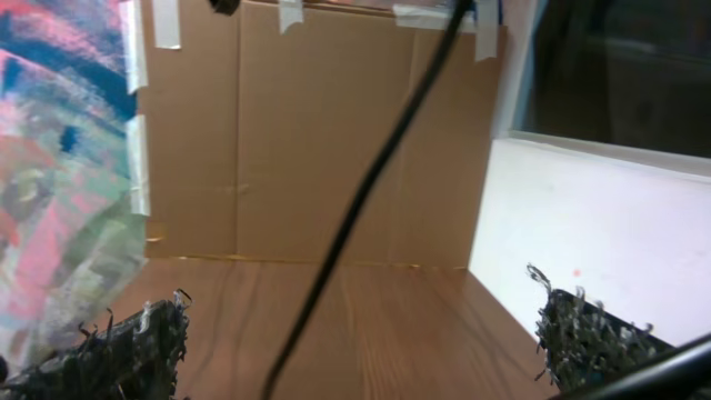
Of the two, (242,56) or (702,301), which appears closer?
(702,301)

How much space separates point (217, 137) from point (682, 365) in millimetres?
862

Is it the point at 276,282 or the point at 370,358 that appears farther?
the point at 276,282

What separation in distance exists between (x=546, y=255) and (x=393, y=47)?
53.8cm

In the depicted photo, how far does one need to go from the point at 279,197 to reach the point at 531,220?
56.0 centimetres

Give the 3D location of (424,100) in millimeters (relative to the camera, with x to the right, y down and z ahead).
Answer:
(171, -230, 847)

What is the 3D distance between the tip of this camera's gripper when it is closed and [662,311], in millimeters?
544

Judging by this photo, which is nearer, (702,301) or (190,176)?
(702,301)

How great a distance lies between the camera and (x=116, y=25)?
2.458 ft

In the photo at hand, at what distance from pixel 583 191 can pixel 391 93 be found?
1.456ft

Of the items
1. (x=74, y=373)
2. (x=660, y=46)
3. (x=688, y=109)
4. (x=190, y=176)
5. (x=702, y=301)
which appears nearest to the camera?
(x=74, y=373)

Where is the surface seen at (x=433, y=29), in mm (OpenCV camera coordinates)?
(184, -380, 807)

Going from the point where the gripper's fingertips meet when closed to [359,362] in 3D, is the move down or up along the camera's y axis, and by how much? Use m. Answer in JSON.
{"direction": "down", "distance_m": 0.231}

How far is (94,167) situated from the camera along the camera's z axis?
814mm

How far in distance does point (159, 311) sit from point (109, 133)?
0.887 m

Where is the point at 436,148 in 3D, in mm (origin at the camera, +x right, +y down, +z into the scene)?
(205, -122, 881)

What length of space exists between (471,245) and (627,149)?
1.489ft

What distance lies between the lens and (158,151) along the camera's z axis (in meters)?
0.819

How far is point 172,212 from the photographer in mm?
857

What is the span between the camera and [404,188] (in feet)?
2.951

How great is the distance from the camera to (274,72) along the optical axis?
79.7 centimetres

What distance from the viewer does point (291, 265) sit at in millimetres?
897

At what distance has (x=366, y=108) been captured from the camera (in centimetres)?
83.6

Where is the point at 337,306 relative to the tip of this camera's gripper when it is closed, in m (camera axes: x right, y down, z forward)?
(-0.030, 0.186, 0.642)

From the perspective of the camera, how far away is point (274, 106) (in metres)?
0.816

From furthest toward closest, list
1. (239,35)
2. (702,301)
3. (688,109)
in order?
(239,35) → (688,109) → (702,301)

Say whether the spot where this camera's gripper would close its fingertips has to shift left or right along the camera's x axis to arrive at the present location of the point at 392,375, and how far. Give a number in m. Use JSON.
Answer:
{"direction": "right", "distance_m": 0.064}
